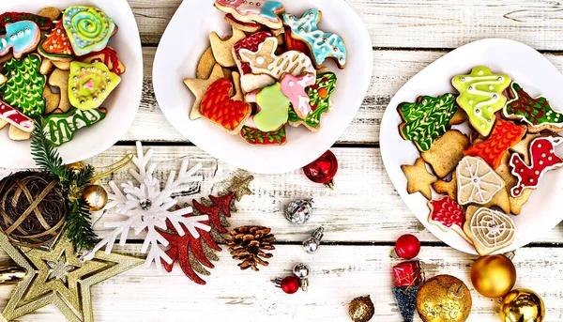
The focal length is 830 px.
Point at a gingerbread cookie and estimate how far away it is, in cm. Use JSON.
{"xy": [276, 61], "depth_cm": 88.7}
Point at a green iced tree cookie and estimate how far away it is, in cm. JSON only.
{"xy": [426, 119], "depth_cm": 92.8}
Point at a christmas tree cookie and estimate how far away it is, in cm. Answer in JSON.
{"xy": [481, 97], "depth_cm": 91.6}
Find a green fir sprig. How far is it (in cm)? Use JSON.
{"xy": [69, 190], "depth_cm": 88.2}
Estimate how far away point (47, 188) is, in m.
0.870
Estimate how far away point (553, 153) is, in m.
0.918
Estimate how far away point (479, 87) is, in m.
0.918
